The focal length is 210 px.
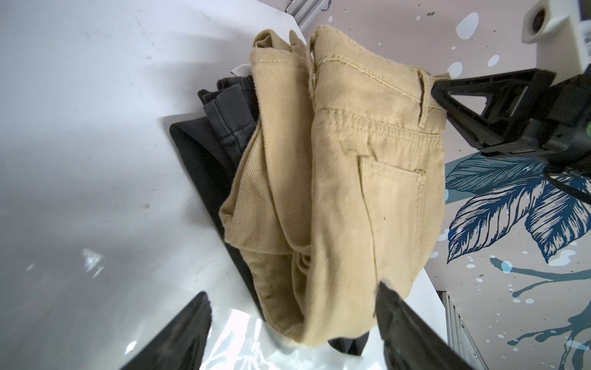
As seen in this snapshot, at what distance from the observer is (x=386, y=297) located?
3.42 inches

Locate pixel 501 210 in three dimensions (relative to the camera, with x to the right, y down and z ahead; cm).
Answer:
(41.7, 5.5, 41.6)

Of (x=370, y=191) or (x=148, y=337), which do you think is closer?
(x=148, y=337)

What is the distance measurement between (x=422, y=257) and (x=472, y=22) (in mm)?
383

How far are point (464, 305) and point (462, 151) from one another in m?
0.38

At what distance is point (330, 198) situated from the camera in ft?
0.43

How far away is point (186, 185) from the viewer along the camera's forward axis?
15.5cm

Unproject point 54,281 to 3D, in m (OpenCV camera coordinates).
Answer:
(-0.111, 0.044, 0.096)

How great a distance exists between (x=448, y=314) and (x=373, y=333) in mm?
368

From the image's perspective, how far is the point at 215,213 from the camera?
16.0cm

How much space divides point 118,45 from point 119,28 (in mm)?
16

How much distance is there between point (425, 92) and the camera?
0.701ft

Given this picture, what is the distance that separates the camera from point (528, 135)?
176 millimetres

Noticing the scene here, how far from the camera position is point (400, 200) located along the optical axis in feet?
0.59

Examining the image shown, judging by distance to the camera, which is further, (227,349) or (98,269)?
(227,349)

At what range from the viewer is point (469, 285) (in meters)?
0.50

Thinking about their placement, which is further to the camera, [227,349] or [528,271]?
[528,271]

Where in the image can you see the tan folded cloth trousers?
(351, 192)
